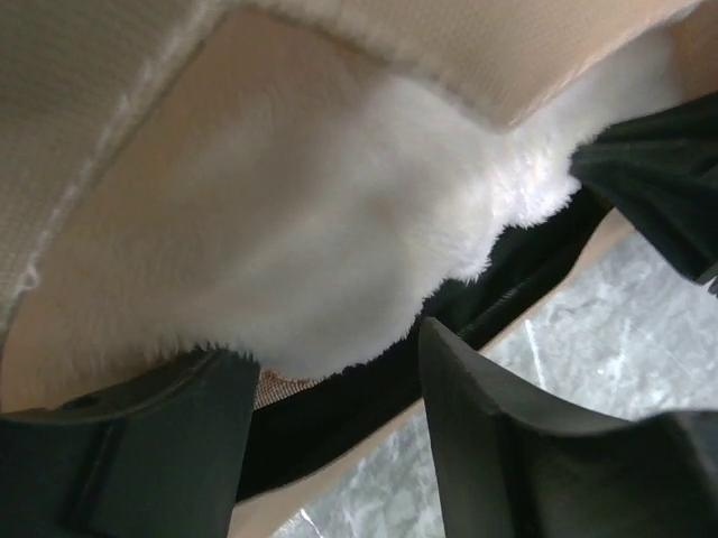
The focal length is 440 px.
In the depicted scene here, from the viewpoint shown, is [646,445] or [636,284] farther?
[636,284]

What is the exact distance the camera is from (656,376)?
1.040 feet

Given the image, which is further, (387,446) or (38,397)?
(387,446)

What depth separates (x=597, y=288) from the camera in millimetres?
314

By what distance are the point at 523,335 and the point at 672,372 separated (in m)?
0.13

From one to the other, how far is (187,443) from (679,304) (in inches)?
14.70

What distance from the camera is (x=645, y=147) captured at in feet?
0.56

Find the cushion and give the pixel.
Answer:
[337,224]

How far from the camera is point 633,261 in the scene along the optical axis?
326 mm

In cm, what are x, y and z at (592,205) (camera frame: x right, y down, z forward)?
(12.0, -3.4, 22.1)

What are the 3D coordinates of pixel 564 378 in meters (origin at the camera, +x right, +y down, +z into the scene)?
(0.141, 0.073, 0.297)

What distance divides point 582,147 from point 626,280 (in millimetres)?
178

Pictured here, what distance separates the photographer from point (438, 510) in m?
0.26

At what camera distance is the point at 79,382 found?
10.5cm

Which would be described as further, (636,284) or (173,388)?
(636,284)

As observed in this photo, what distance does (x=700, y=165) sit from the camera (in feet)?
0.49

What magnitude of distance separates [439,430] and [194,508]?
0.06 metres

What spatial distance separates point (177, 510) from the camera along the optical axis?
8.0 cm
